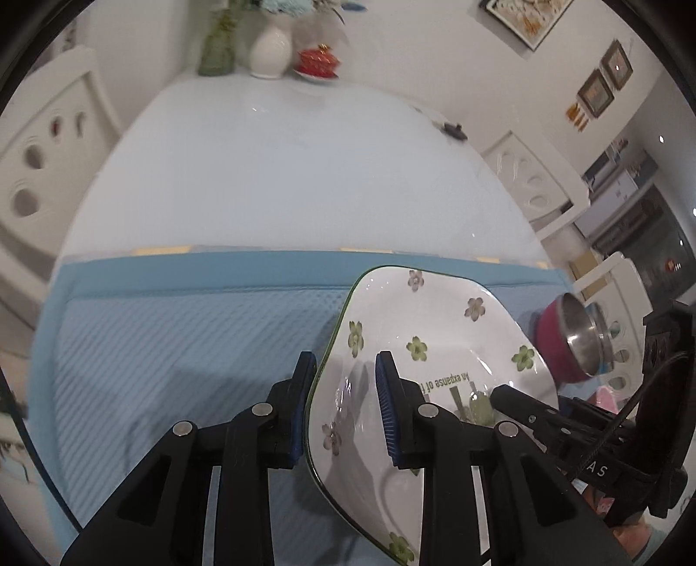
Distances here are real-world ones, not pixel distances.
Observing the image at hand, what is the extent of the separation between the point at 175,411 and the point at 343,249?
19.0cm

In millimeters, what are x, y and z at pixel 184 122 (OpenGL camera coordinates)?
(-229, 240, -276)

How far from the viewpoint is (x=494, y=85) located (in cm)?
58.0

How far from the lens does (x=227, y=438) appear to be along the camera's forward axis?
0.061 m

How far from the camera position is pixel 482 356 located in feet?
0.532

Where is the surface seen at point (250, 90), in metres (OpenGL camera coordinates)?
(-0.177, 0.376, -0.378)

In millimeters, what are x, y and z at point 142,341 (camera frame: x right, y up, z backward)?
(-133, -34, -137)

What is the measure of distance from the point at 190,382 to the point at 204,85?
532 mm

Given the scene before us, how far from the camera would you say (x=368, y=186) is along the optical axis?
0.312 m

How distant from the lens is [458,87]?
600mm

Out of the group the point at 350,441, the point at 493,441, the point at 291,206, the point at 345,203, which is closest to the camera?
the point at 493,441

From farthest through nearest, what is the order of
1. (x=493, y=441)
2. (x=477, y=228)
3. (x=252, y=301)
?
(x=477, y=228) > (x=252, y=301) > (x=493, y=441)

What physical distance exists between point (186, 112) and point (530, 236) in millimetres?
664

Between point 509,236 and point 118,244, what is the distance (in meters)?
0.537

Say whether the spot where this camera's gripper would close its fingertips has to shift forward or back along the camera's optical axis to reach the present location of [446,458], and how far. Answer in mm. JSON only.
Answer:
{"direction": "back", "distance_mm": 75}

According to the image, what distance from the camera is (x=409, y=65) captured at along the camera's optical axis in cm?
53.1

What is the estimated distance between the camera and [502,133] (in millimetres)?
611

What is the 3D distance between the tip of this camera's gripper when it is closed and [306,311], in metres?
0.069

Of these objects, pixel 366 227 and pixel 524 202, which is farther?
pixel 524 202

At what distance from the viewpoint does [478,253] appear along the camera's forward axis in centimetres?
32.5

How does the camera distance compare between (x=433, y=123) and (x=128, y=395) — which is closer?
(x=128, y=395)

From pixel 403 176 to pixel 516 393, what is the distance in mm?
323

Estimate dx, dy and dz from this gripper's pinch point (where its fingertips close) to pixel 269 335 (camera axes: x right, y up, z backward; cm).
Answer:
(-5.0, 0.5, -4.2)

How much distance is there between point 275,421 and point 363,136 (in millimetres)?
434

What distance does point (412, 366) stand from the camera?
0.145 metres

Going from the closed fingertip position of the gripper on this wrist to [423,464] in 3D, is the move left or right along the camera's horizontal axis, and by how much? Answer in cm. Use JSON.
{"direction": "right", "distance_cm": 2.3}

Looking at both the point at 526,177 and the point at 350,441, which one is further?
the point at 526,177
